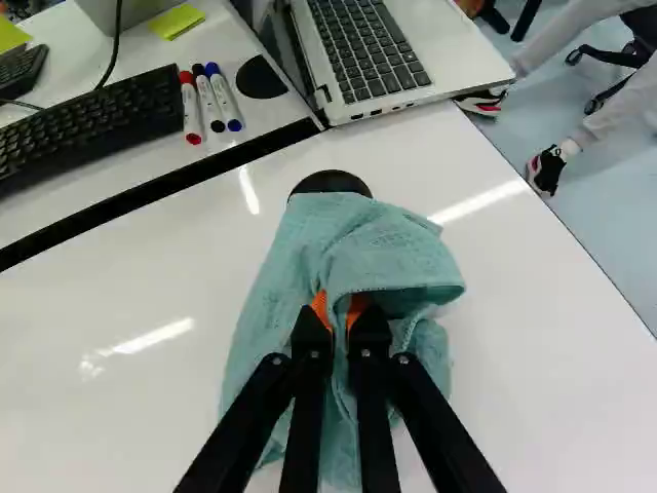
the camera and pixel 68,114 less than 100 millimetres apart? No.
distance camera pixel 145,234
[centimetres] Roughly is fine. 26 centimetres.
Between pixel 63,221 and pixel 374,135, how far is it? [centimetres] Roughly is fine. 37 centimetres.
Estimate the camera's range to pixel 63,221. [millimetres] 270 millimetres.
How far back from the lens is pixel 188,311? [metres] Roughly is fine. 0.23 metres.
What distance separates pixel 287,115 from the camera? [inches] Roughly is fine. 12 inches.
